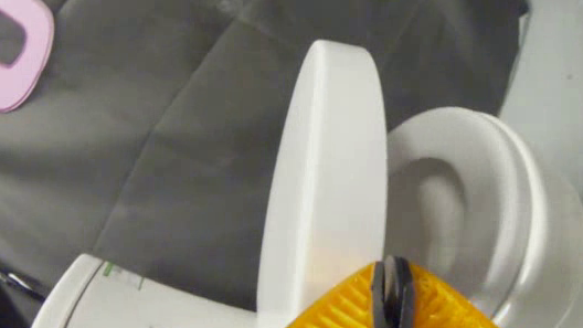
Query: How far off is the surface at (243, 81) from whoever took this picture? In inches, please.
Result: 26.2 inches
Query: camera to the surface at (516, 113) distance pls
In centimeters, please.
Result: 68.6 centimeters
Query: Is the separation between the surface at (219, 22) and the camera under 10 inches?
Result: no
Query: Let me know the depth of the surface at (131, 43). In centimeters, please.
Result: 60.8 centimeters
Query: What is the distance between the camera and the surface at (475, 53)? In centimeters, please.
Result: 76.3 centimeters
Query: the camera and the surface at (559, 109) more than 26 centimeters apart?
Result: yes
